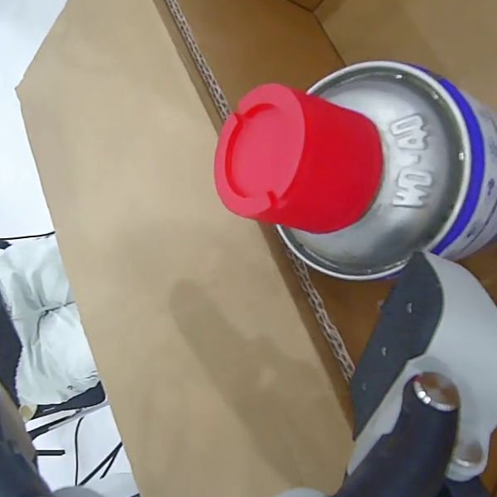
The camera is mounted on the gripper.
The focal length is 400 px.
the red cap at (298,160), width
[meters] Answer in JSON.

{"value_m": 0.045}

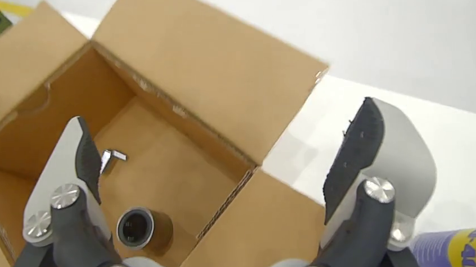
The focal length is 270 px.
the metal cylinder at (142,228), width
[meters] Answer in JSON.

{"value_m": 0.046}

